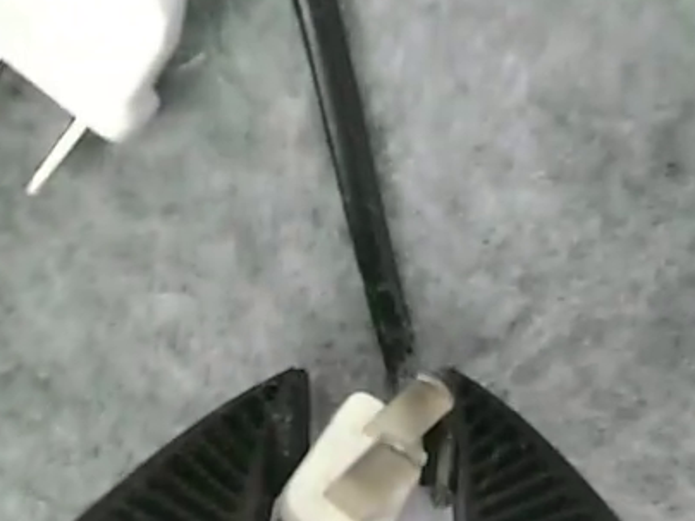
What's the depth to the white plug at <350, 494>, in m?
The camera is 0.105 m from the white plug at <350, 494>.

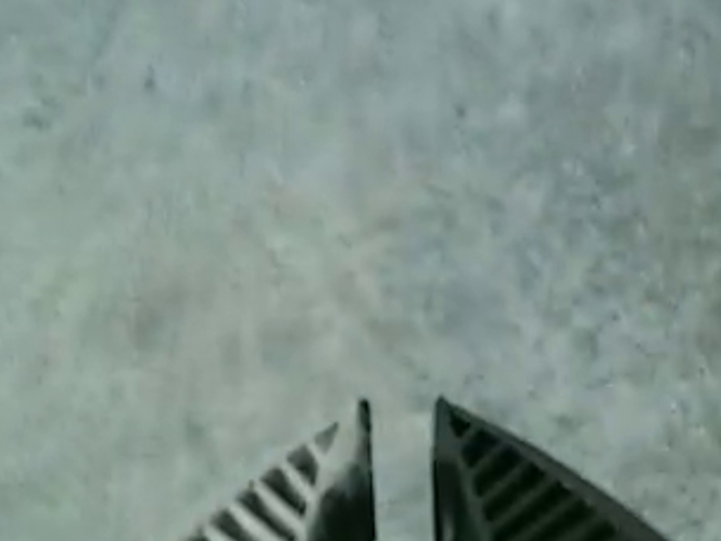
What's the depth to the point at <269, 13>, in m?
The camera is 0.299 m from the point at <269, 13>.

